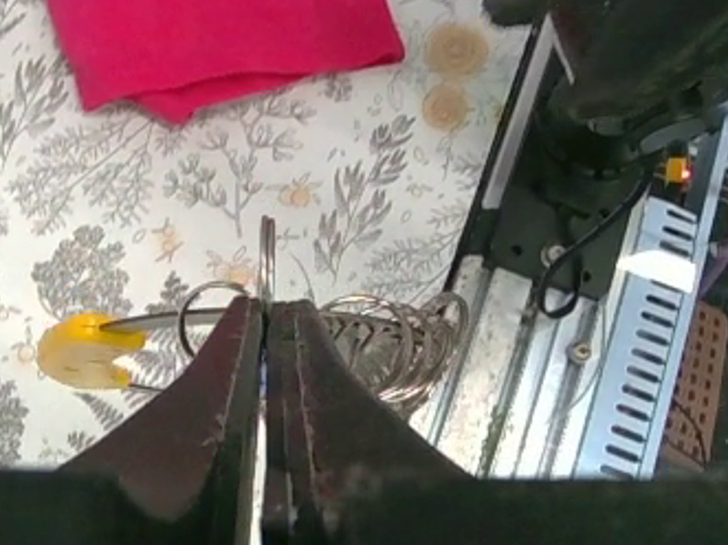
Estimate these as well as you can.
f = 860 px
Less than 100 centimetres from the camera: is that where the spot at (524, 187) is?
Yes

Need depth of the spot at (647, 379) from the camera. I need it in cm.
48.8 centimetres

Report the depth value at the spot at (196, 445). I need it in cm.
8.3 centimetres

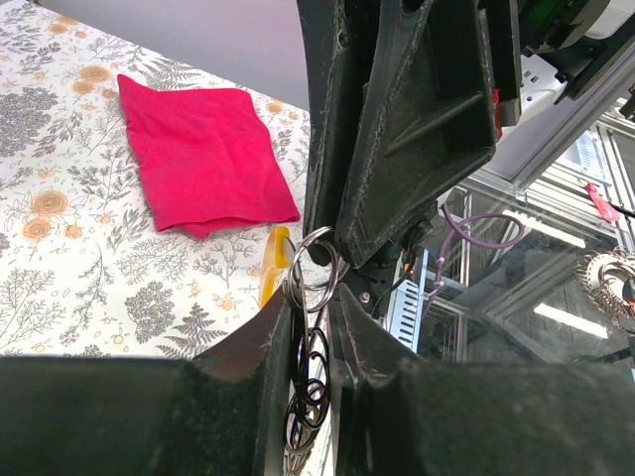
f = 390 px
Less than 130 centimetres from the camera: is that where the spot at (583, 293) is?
Yes

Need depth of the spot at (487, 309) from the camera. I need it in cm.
56.9 centimetres

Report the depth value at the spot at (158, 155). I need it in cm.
54.2 centimetres

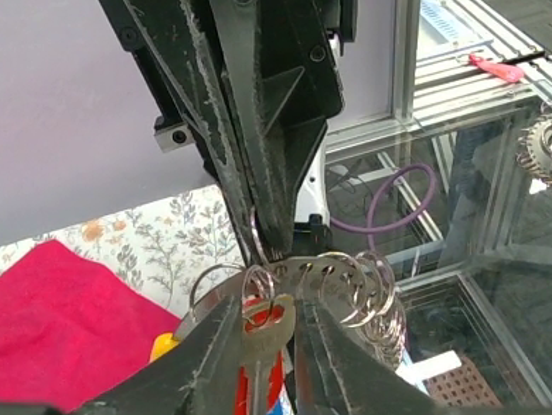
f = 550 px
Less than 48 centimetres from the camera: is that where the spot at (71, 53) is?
No

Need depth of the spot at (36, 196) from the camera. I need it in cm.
80.3 centimetres

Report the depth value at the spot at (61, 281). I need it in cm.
68.9 centimetres

